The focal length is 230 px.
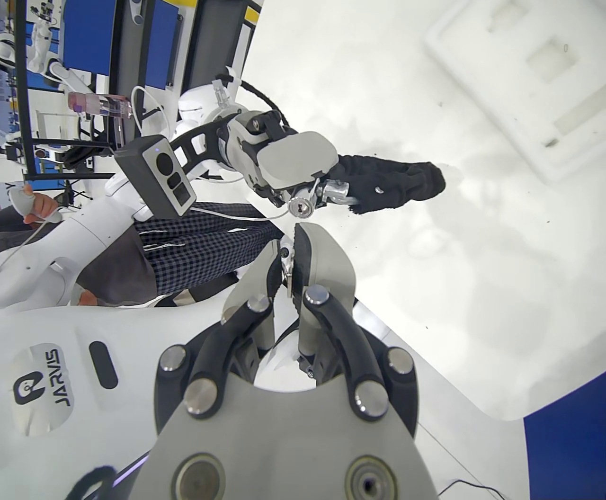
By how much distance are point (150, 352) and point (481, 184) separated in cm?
59.1

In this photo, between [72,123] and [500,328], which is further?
[72,123]

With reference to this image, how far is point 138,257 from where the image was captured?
2.268 feet

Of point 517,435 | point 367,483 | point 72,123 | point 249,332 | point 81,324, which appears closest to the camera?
point 367,483

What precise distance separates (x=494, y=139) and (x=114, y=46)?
1.260 m

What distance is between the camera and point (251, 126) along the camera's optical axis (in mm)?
191

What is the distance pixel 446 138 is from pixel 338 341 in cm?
46.1

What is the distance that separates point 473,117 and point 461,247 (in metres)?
0.225

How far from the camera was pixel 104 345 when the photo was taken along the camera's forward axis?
28.3 centimetres

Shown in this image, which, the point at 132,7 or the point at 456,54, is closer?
the point at 456,54

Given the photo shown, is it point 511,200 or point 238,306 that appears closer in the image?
point 238,306

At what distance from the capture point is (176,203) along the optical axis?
206 millimetres

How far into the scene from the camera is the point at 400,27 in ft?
1.275

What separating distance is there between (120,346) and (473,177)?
1.996 ft

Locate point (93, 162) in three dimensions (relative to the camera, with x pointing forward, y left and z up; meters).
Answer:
(2.843, 2.621, 1.040)

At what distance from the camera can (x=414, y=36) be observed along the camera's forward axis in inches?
14.96

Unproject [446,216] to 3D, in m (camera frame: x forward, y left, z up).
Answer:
(0.409, -0.287, 0.046)

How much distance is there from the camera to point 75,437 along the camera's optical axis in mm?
197

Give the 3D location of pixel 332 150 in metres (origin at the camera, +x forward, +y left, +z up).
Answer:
(0.167, -0.029, 0.068)

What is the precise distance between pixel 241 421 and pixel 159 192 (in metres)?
0.198

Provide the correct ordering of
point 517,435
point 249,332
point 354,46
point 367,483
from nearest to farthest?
point 367,483
point 249,332
point 354,46
point 517,435

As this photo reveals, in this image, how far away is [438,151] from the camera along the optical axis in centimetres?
39.7

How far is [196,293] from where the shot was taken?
1.326 m
